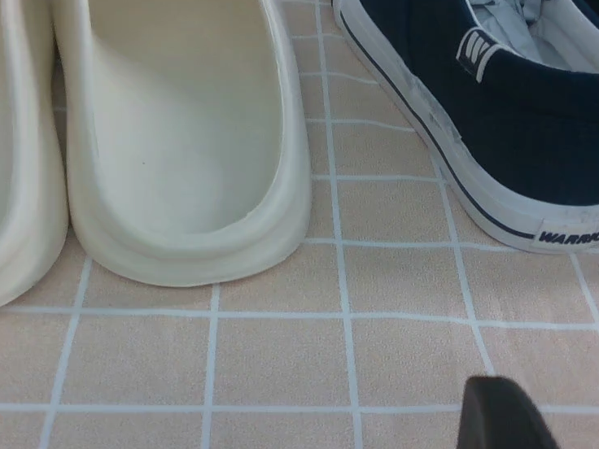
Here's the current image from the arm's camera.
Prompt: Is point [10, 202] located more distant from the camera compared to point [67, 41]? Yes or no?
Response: no

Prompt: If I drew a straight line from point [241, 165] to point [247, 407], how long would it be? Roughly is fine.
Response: 4 inches

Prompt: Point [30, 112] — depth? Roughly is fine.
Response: 11 inches

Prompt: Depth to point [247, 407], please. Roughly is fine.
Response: 9 inches

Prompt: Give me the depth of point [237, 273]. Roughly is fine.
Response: 11 inches

